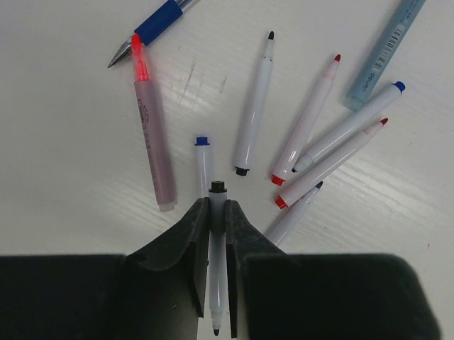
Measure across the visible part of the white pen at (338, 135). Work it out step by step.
Physical size ~ 8.5 cm
Edge pixels: (292, 171), (404, 84)
Size in pixels = sqrt((404 - 292)**2 + (171 - 84)**2) = 142 px
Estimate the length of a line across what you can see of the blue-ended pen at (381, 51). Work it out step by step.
Physical size ~ 1.2 cm
Edge pixels: (374, 47), (391, 57)
Size in pixels = sqrt((391 - 374)**2 + (57 - 47)**2) = 20 px
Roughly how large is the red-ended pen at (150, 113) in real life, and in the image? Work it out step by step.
Physical size ~ 10.7 cm
Edge pixels: (136, 34), (169, 210)
Size in pixels = sqrt((169 - 136)**2 + (210 - 34)**2) = 179 px
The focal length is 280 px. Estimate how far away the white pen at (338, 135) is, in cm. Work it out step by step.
Distance = focal length * physical size / size in pixels = 280 * 8.5 / 142 = 16.8 cm
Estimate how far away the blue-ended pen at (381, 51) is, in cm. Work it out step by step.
Distance = focal length * physical size / size in pixels = 280 * 1.2 / 20 = 16.8 cm
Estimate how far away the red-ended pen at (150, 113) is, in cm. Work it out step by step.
Distance = focal length * physical size / size in pixels = 280 * 10.7 / 179 = 16.7 cm
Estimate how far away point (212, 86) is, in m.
0.170
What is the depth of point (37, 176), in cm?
17.9
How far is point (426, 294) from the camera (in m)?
0.199
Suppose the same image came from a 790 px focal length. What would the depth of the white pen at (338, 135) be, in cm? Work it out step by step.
Distance = focal length * physical size / size in pixels = 790 * 8.5 / 142 = 47.3 cm
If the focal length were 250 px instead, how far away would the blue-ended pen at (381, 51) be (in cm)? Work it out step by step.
Distance = focal length * physical size / size in pixels = 250 * 1.2 / 20 = 15.0 cm
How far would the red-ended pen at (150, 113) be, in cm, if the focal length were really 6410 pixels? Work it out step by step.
Distance = focal length * physical size / size in pixels = 6410 * 10.7 / 179 = 383.2 cm
